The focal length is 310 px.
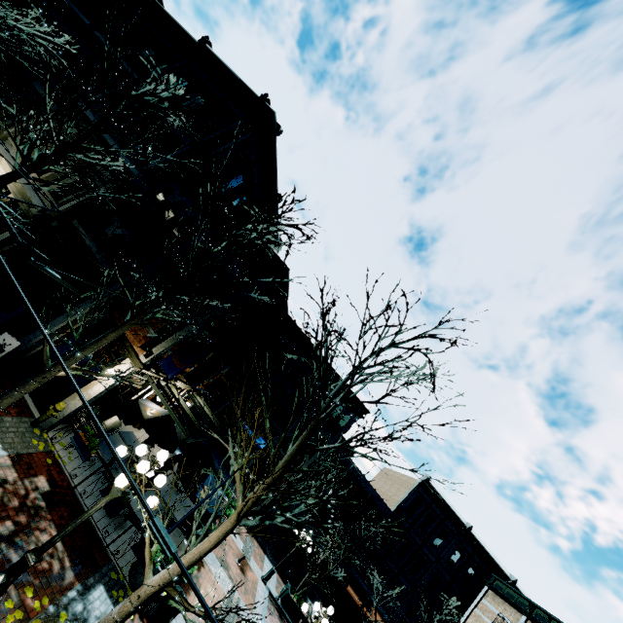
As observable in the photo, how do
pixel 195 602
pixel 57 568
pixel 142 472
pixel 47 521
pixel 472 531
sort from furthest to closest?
pixel 472 531
pixel 195 602
pixel 47 521
pixel 57 568
pixel 142 472

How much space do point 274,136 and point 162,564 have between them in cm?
1753

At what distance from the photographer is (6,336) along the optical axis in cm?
1028

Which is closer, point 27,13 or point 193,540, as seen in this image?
point 193,540

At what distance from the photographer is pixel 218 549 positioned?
51.2 feet

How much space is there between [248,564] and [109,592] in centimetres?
1212

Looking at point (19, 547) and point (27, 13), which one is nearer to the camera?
point (19, 547)

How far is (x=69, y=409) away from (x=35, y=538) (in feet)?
12.6

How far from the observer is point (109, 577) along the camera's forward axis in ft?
27.8

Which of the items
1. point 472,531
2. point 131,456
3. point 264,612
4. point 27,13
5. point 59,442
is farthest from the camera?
point 472,531

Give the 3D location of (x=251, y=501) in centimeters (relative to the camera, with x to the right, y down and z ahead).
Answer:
(-123, 389, 638)

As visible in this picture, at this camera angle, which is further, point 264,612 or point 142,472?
point 264,612

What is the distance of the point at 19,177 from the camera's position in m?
8.95

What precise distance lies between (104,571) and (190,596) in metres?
4.27

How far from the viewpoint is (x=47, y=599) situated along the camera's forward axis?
663 cm

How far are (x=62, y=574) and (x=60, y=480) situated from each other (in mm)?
2773

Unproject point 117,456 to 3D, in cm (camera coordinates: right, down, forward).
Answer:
(-136, 101, 219)

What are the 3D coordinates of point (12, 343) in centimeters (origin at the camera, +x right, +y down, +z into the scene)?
(-1001, 106, 1042)

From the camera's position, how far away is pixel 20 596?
627 cm

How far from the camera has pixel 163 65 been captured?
54.3 feet

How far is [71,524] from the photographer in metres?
6.21

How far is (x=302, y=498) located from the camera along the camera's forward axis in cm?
693

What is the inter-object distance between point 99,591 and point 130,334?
728 cm
